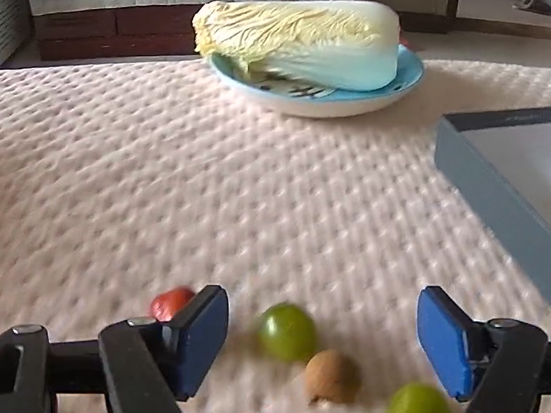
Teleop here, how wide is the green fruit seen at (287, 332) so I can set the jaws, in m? 0.029 m
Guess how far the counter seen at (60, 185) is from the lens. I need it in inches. 13.6 in
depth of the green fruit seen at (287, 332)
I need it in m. 0.233 m
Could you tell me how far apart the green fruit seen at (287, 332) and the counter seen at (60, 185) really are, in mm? 218 mm
